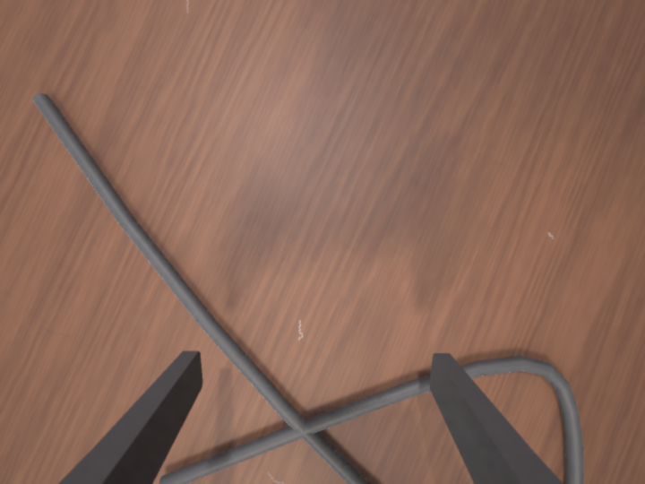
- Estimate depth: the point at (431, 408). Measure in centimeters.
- 14.8 cm.
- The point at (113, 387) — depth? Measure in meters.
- 0.146 m.
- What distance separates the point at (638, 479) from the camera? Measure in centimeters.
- 14.9 cm.
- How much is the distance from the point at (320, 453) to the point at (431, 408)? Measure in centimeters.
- 5.7 cm.
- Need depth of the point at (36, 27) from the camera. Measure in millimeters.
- 152 mm.
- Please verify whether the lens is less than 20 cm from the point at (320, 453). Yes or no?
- Yes.
